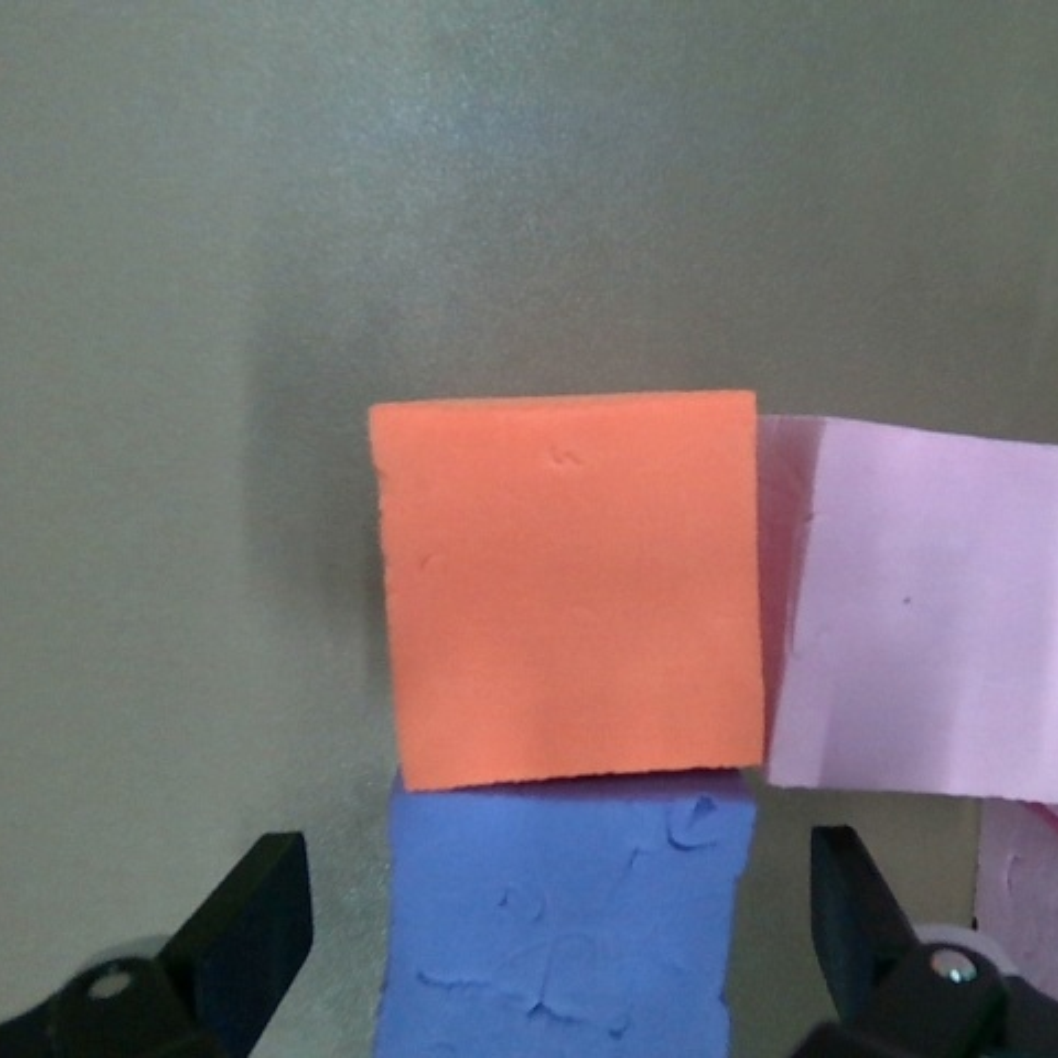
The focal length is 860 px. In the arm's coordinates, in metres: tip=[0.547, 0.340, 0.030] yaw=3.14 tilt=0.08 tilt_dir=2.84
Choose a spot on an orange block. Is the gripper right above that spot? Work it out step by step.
Orange block: at (569, 585)
Going straight down, the gripper lands at: (563, 842)
Offset right in the image ≈ 0.002 m
Offset up in the image ≈ 0.055 m
Image right, in the arm's axes = (cos(yaw), sin(yaw)) = (cos(3.14), sin(3.14)) = (-1.000, 0.002)
Image up, in the arm's axes = (-sin(yaw), cos(yaw)) = (-0.002, -1.000)
Move = offset right · image right + offset up · image up = 0.002 · (-1.000, 0.002) + 0.055 · (-0.002, -1.000) = (-0.002, -0.055) m
Target = tip + move = (0.547, 0.340) + (-0.002, -0.055) = (0.545, 0.285) m
Length of the move = √((-0.002)² + (-0.055)²) = 0.055 m
Lined up (within 0.02 m)? 0.055 ≥ 0.02, so no
